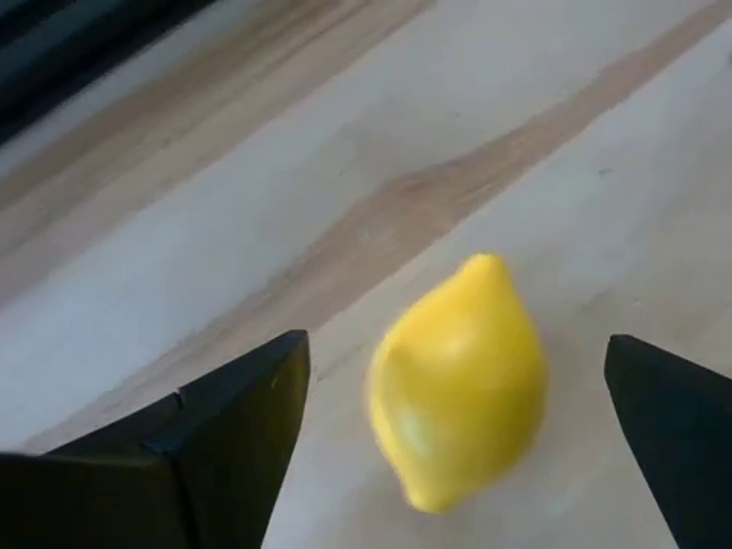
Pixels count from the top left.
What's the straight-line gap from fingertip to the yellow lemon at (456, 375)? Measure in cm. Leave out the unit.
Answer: 0.4
